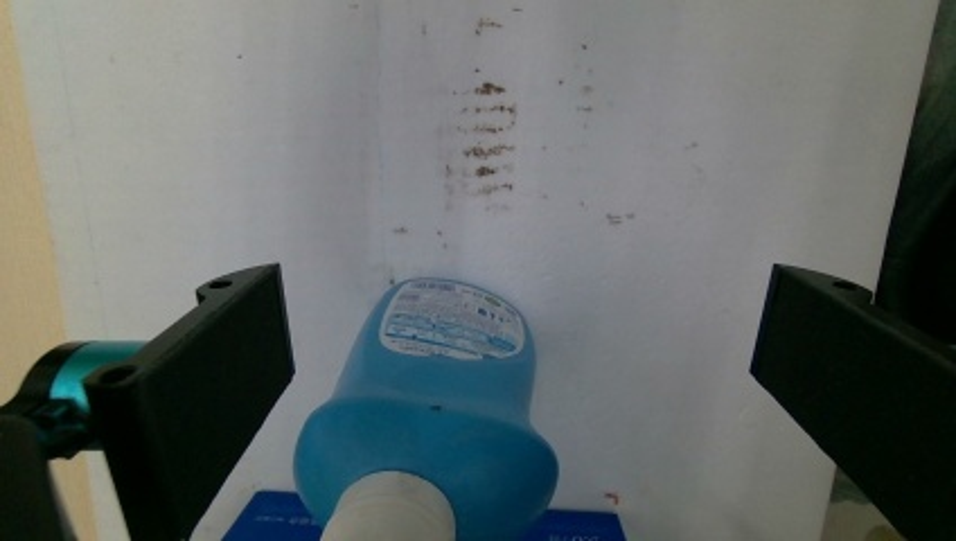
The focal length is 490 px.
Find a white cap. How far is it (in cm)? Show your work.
Pixel: (393, 508)
Opposite edges: (337, 506), (449, 506)
Size in pixels = 449 - 337 = 112 px
True size: about 2.8 cm
Depth = focal length * true size / size in pixels = 490 * 2.8 / 112 = 12.2 cm
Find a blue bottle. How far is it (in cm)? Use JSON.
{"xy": [422, 454], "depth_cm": 13.3}
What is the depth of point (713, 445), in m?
0.32
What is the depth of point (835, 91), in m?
0.27
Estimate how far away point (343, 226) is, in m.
0.29
